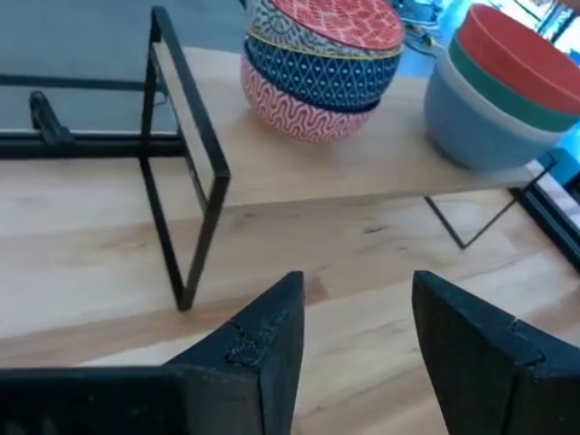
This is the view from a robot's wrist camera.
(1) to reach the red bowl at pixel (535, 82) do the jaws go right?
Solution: yes
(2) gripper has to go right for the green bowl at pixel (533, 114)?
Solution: yes
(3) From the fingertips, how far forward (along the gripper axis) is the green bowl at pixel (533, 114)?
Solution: approx. 25.9 centimetres
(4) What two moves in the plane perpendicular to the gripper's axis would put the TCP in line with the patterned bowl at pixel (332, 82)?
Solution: left: 0.5 centimetres; up: 5.3 centimetres
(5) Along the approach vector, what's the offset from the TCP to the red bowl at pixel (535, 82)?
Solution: approx. 24.8 centimetres
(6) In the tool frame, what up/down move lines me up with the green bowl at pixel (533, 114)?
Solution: up: 2.7 centimetres
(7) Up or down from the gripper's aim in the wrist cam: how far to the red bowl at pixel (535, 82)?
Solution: up: 5.4 centimetres
